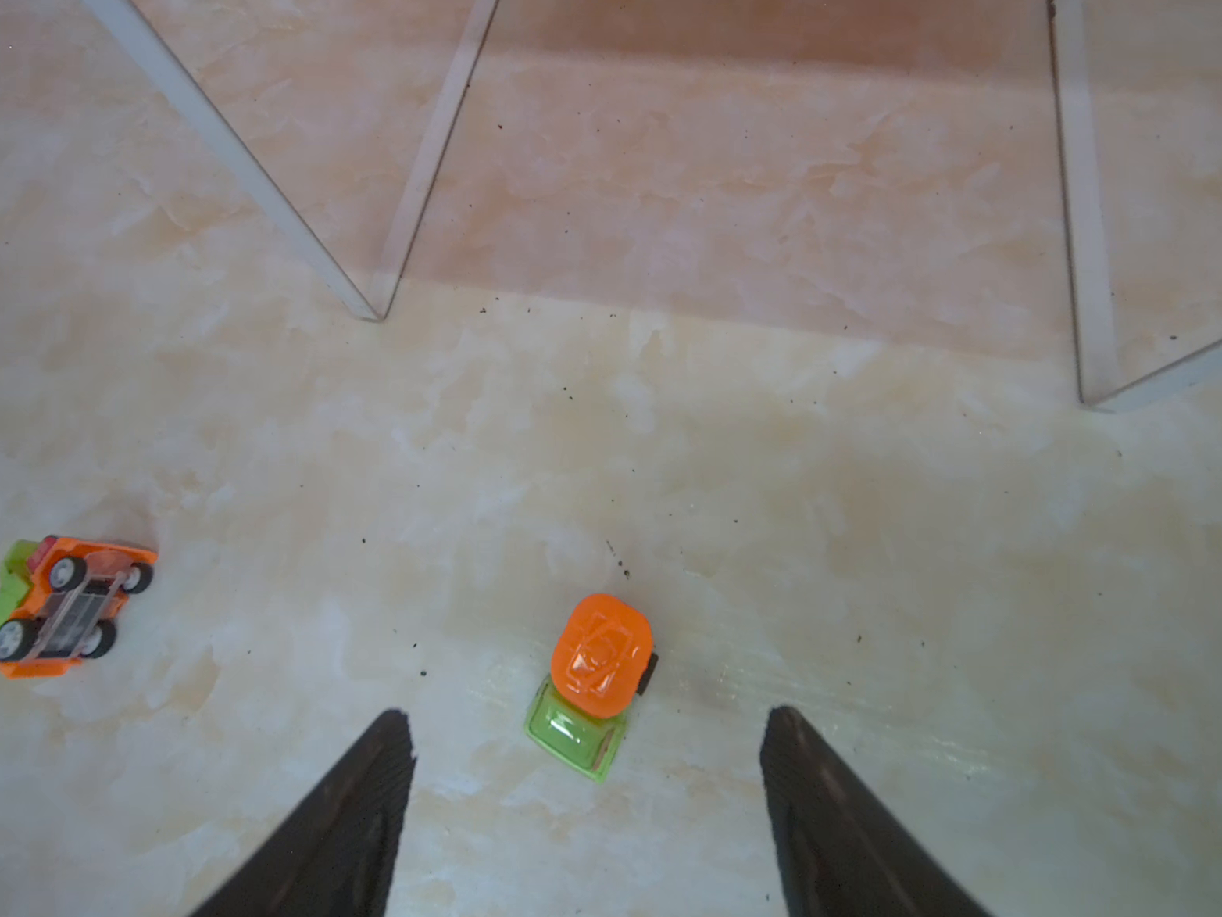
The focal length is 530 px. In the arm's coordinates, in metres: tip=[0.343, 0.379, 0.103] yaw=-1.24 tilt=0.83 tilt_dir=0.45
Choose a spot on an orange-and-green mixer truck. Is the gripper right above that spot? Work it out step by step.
Orange-and-green mixer truck: at (595, 681)
Going straight down, the gripper lands at: (606, 705)
Error right in the image ≈ -0.003 m
Error up in the image ≈ 0.005 m
Image right, in the arm's axes = (cos(yaw), sin(yaw)) = (cos(-1.24), sin(-1.24)) = (0.325, -0.946)
Image up, in the arm's axes = (-sin(yaw), cos(yaw)) = (0.946, 0.325)
Move = error right × image right + error up × image up = -0.003 × (0.325, -0.946) + 0.005 × (0.946, 0.325) = (0.004, 0.004) m
Target = tip + move = (0.343, 0.379) + (0.004, 0.004) = (0.347, 0.383) m
Distance to move = √(0.004² + 0.004²) = 0.006 m
Lined up (within 0.02 m)? 0.006 < 0.02, so yes
